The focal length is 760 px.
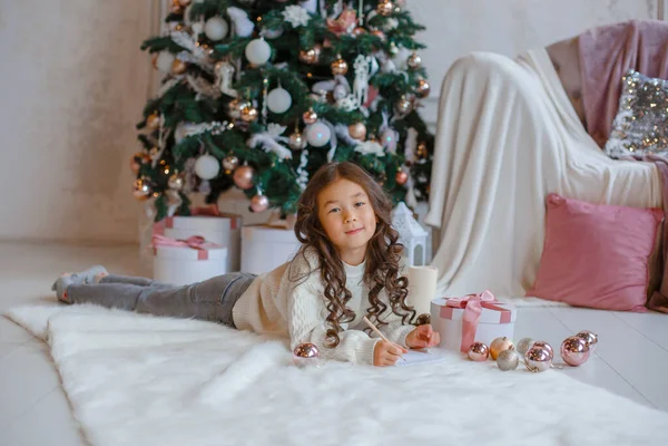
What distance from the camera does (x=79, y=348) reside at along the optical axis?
65.5 inches

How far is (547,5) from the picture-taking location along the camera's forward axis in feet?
12.5

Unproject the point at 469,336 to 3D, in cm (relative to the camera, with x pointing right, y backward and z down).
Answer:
(32, -180, 27)

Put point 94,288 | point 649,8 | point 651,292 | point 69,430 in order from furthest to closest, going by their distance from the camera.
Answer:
point 649,8 → point 651,292 → point 94,288 → point 69,430

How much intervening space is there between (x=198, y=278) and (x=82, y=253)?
109cm

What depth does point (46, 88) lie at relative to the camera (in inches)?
156

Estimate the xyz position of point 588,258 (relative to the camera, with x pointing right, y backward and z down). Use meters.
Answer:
(0.85, -2.55, 0.12)

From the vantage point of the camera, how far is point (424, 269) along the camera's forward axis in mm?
2006

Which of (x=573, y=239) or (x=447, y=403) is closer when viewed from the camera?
(x=447, y=403)

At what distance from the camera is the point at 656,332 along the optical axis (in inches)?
84.8

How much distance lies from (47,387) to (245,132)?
1666 mm

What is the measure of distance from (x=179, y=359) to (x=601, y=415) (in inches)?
33.2

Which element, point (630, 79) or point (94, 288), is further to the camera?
point (630, 79)

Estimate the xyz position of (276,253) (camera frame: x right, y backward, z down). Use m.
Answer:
(-0.22, -2.93, 0.12)

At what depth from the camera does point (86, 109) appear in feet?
13.1

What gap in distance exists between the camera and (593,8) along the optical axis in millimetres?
3818

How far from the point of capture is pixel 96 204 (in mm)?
4059

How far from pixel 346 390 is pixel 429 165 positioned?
192 cm

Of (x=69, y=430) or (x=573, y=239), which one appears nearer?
(x=69, y=430)

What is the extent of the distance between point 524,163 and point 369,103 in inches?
26.7

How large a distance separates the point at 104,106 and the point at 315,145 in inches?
66.0

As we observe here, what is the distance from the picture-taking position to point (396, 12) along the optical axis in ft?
9.77

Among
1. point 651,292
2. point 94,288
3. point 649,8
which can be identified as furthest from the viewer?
point 649,8
